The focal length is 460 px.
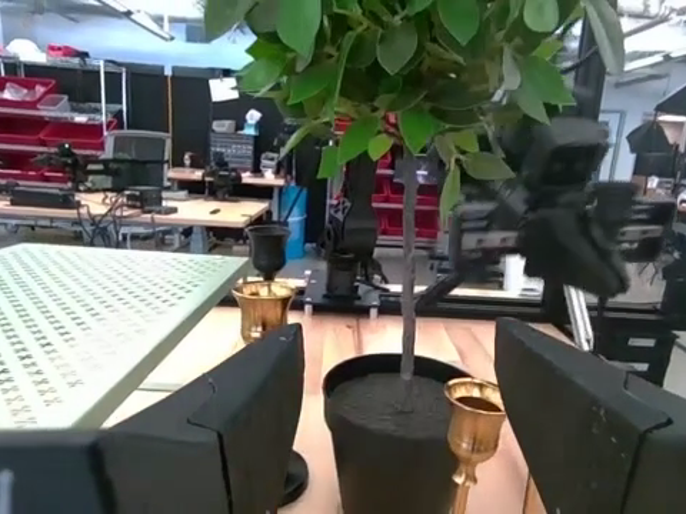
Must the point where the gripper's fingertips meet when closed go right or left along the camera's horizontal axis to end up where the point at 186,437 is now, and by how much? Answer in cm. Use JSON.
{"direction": "left", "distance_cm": 3.4}

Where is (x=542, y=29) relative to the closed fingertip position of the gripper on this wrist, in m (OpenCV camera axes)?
(0.072, -0.119, 0.089)

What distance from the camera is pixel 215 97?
15.513 ft

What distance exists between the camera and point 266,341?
0.091m

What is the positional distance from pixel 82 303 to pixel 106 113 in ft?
15.926

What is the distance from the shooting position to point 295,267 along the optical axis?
4391 millimetres

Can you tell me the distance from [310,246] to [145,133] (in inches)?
80.08

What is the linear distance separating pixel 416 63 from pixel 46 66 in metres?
5.251

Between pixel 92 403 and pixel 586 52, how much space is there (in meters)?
0.767

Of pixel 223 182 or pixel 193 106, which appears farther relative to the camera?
pixel 193 106

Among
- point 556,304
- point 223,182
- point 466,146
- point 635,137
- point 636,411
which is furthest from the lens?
point 635,137

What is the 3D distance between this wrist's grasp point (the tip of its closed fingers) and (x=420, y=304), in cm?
67.4

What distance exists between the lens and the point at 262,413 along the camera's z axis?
75 mm

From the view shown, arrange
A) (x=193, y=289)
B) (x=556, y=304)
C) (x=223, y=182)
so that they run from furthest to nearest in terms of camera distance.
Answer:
(x=223, y=182), (x=556, y=304), (x=193, y=289)

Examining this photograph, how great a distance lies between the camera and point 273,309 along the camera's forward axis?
0.747 ft

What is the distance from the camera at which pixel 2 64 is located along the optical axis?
14.157 feet

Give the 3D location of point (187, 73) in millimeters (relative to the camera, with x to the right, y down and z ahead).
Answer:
(-1543, -1831, 4679)

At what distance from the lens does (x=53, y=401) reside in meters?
0.197

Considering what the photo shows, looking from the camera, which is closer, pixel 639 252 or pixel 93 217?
pixel 639 252

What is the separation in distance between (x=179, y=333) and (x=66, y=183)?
109.50 inches

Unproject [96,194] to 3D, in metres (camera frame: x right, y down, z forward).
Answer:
(-1.267, -0.319, 2.426)

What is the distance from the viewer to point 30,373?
0.220 m

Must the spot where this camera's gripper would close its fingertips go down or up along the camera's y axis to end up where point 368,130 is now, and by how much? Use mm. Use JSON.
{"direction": "up", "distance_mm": 87}

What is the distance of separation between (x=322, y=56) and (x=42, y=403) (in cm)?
20.2

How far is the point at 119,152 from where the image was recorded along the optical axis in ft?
9.506

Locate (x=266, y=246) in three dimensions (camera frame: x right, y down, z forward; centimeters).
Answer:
(-5.2, -0.7, 31.7)

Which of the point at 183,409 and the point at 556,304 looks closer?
the point at 183,409
